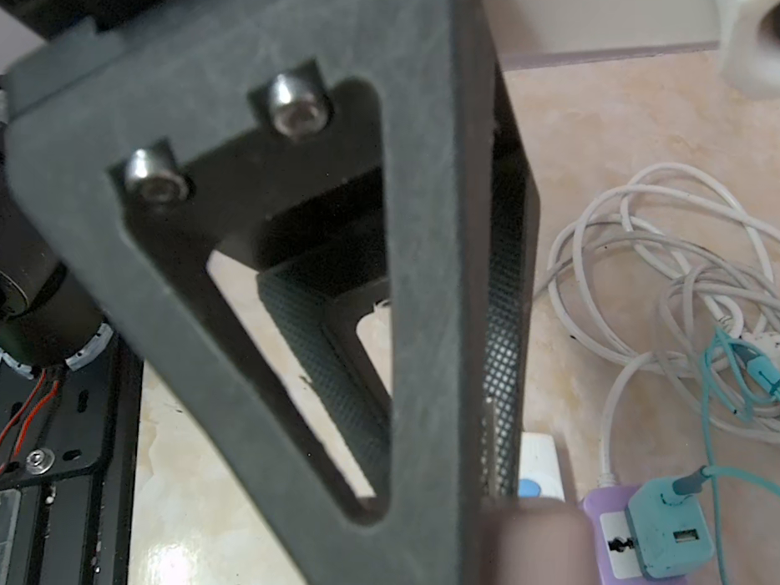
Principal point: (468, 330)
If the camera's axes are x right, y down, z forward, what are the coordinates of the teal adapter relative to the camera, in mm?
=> 108, 101, 283
